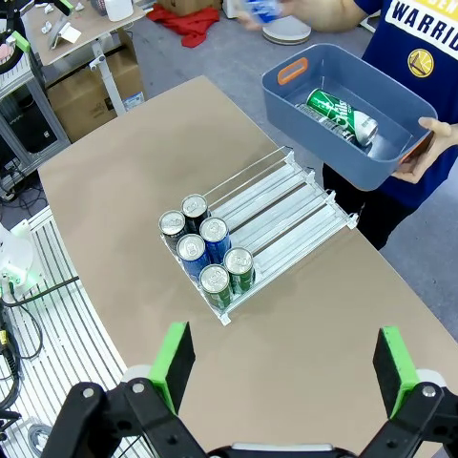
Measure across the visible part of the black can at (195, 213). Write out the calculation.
Physical size ≈ 4.4 cm
Edges: (186, 217), (207, 209)
Size in pixels = √((207 − 186)² + (217 − 209)²) = 22 px
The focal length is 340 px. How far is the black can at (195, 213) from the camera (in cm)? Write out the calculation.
Distance = focal length × physical size ÷ size in pixels = 340 × 4.4 ÷ 22 = 68.0 cm
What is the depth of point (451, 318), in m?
1.651
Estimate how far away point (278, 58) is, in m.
2.304
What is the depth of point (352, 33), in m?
2.522
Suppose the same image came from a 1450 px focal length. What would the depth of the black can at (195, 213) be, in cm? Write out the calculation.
Distance = focal length × physical size ÷ size in pixels = 1450 × 4.4 ÷ 22 = 290.0 cm
